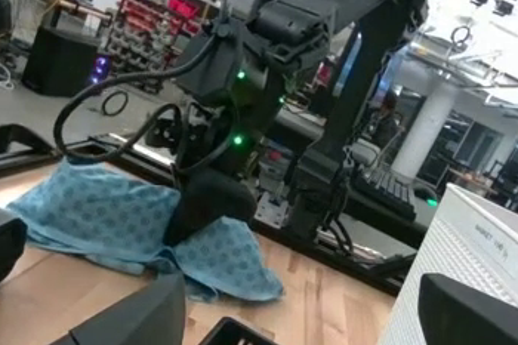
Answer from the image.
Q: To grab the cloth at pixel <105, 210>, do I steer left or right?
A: left
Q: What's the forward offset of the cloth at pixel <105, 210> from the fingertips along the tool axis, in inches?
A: 13.9 inches
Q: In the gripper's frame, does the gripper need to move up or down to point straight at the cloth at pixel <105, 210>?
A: down
